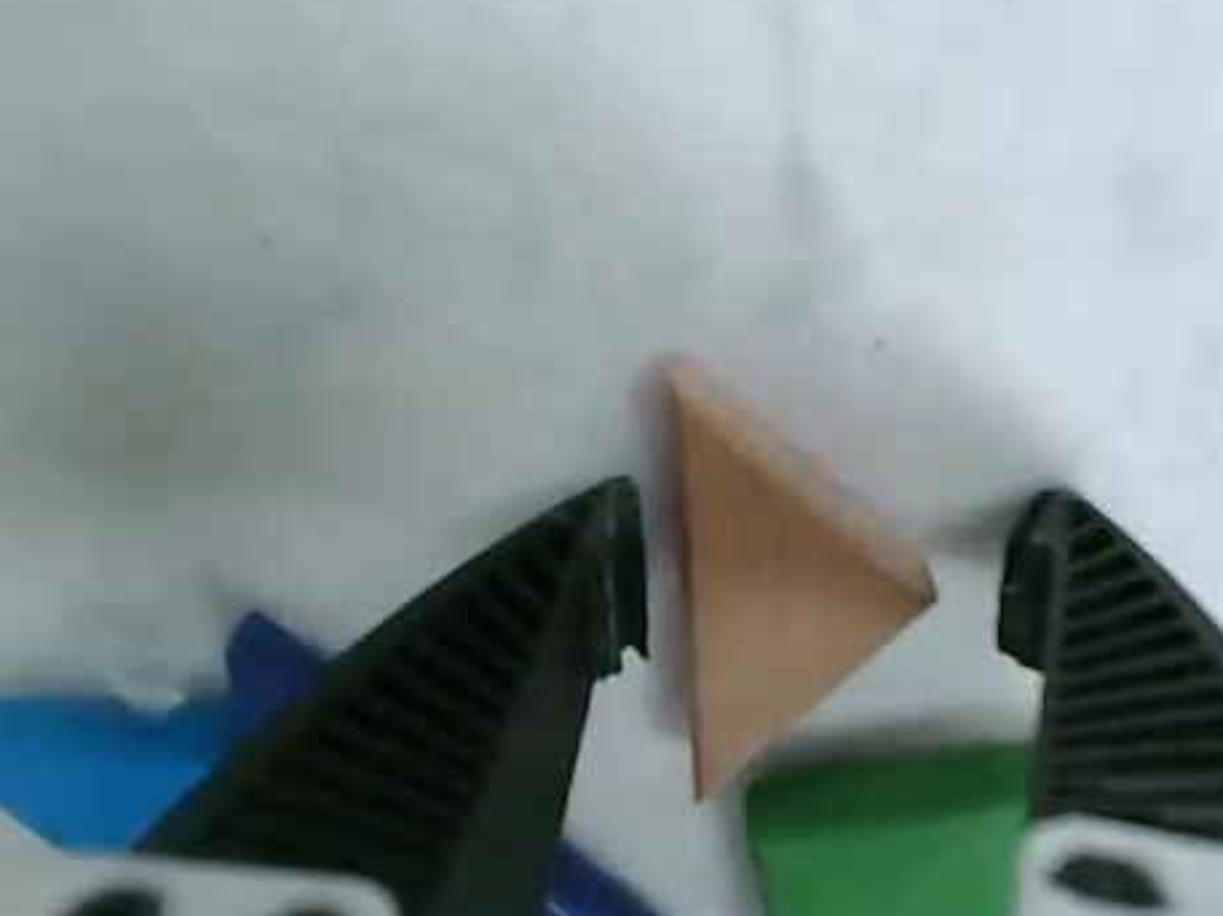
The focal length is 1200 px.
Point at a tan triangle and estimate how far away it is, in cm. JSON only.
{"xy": [798, 585], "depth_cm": 11.7}
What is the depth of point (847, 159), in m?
0.106
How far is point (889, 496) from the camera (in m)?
0.118
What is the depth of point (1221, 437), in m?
0.114
